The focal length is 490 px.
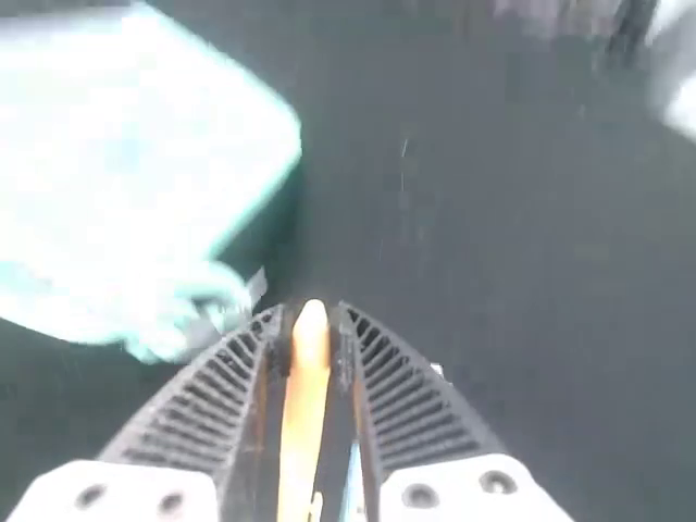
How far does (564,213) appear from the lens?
37.7 centimetres

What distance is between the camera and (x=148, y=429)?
86 millimetres

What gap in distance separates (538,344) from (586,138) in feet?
0.603

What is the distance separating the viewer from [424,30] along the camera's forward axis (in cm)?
40.7

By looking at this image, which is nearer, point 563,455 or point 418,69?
point 563,455

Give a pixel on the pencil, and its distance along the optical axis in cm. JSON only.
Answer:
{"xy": [307, 375], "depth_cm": 12.5}

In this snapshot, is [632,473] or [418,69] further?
[418,69]

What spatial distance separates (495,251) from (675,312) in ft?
0.483

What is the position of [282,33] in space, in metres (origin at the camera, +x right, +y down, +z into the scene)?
(-0.045, -0.168, 0.375)

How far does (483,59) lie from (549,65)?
0.204 ft

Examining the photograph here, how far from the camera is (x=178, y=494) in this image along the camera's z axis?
0.073 m

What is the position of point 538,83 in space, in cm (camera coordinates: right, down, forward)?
(16.5, -14.4, 41.6)

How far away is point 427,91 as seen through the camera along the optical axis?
1.271ft

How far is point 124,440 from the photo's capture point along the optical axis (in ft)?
0.273

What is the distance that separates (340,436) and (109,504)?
9.07 inches

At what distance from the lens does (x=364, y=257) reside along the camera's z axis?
33.0 cm

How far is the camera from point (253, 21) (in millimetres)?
373

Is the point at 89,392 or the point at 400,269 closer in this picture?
the point at 89,392
